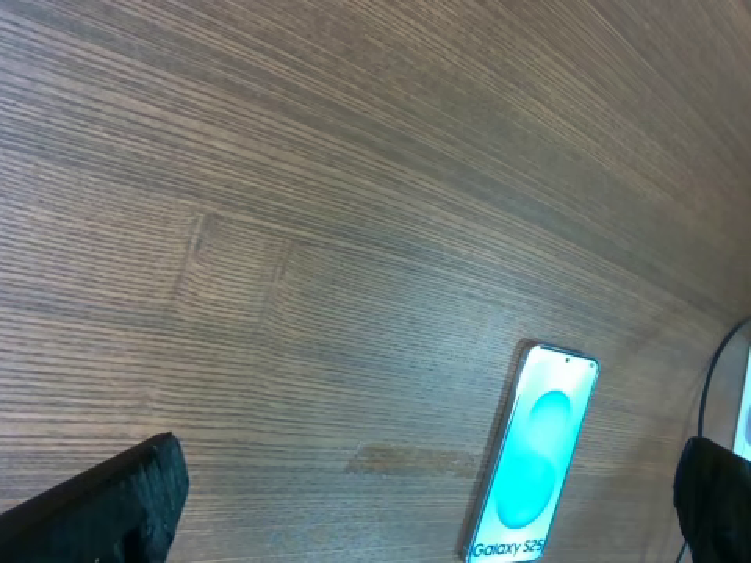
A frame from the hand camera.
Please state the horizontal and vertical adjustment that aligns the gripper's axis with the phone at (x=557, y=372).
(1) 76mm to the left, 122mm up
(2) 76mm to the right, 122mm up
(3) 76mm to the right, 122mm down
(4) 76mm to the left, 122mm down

3

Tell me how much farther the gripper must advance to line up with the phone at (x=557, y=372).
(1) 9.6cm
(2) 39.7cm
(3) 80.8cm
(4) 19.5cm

4

